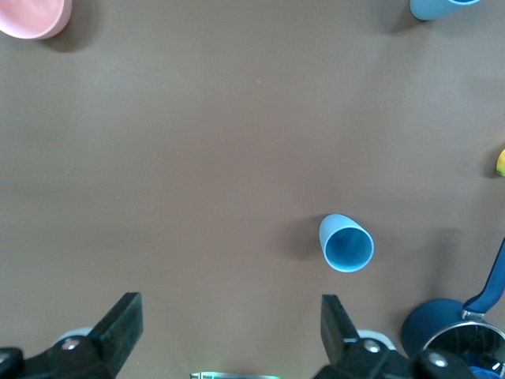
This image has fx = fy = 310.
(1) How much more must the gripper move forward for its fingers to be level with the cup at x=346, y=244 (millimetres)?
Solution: 379 millimeters
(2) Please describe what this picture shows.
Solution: The picture shows a greyish-brown surface viewed from above, with several household items, including light blue and dark blue ones, spread across it and black gripper fingers at the bottom edge.
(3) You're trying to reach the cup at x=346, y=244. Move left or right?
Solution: right
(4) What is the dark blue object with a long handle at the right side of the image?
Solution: A pot or saucepan
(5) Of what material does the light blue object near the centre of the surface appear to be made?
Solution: It appears to be made of plastic.
